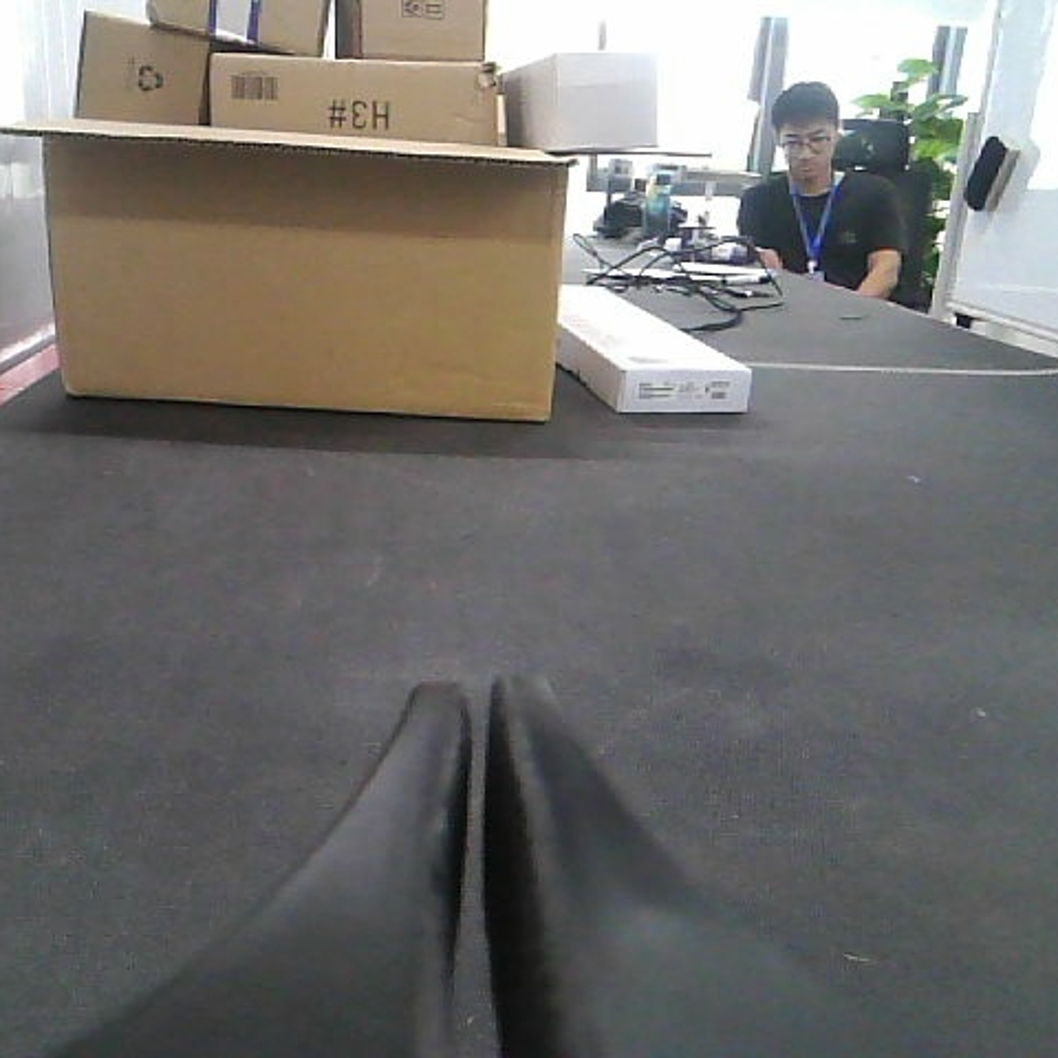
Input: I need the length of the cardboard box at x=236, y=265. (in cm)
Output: 44.8
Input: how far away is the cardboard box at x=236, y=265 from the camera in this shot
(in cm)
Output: 96.7
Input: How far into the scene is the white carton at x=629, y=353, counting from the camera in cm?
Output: 113.8
